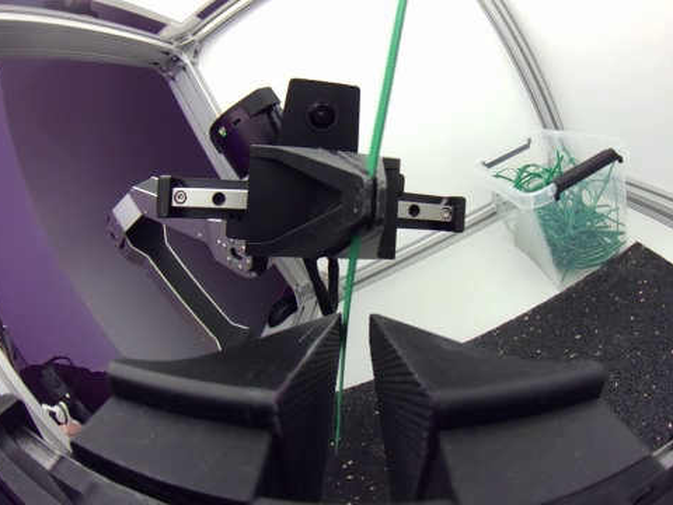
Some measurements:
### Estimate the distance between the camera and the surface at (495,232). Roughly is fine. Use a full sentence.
From the look of it, the surface at (495,232) is 64 centimetres from the camera.

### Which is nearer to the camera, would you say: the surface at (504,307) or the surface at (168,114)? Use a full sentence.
Looking at the surface at (504,307) and the surface at (168,114), what sits nearer the lens is the surface at (504,307).

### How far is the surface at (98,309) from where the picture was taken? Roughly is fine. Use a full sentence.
Measured from the camera, the surface at (98,309) is 112 centimetres away.

